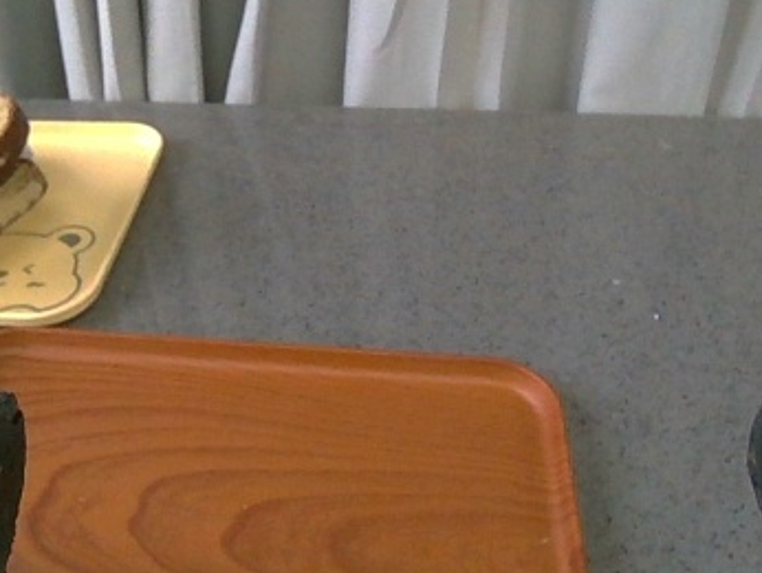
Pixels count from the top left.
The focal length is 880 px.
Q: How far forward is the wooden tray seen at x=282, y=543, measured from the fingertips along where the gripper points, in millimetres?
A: roughly 173 mm
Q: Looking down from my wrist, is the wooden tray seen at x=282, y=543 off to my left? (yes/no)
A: yes
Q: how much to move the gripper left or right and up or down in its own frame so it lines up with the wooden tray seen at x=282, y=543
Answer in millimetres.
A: 22 mm left and 227 mm down
